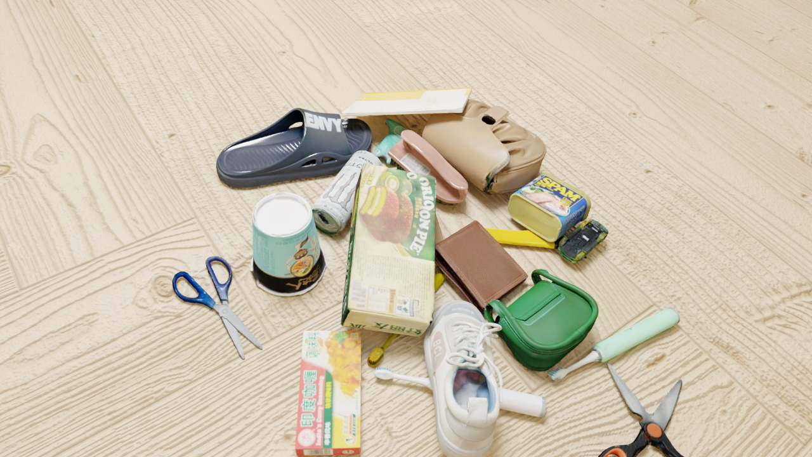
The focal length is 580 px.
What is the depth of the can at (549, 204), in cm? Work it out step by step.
Edges: (518, 189), (577, 224)
Real size across the view ≈ 10.8 cm
Size in the image = √((577 - 518)² + (224 - 189)²) = 69 px
Depth = focal length · real size / size in the image = 580 · 10.8 / 69 = 90.8 cm
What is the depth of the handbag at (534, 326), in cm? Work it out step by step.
Edges: (513, 355), (591, 297)
Real size across the view ≈ 13.4 cm
Size in the image = √((591 - 513)² + (355 - 297)²) = 97 px
Depth = focal length · real size / size in the image = 580 · 13.4 / 97 = 80.1 cm
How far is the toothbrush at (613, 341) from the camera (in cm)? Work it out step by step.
Edges: (551, 379), (678, 313)
Real size across the view ≈ 19.7 cm
Size in the image = √((678 - 551)² + (379 - 313)²) = 143 px
Depth = focal length · real size / size in the image = 580 · 19.7 / 143 = 79.9 cm
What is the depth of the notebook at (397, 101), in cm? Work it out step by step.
Edges: (349, 105), (467, 100)
Real size across the view ≈ 20.8 cm
Size in the image = √((467 - 349)² + (105 - 100)²) = 118 px
Depth = focal length · real size / size in the image = 580 · 20.8 / 118 = 102.2 cm
